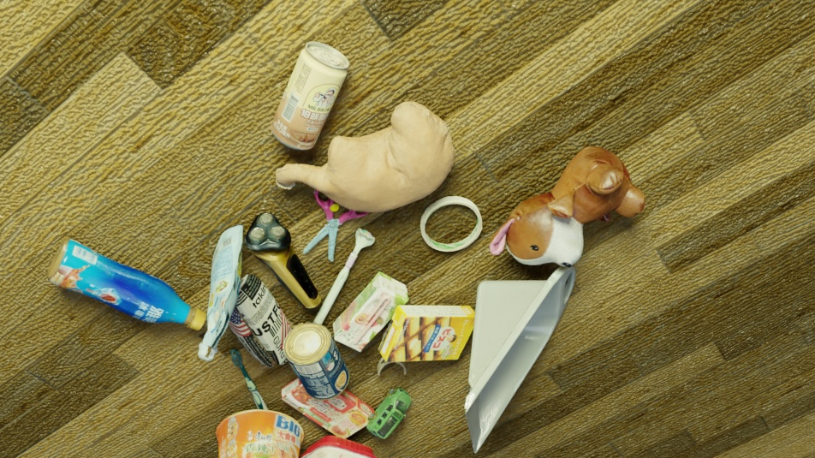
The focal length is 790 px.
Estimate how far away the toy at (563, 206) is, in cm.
105.0
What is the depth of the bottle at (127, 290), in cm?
109.5
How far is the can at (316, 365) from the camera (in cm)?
119.2
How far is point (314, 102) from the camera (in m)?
0.90
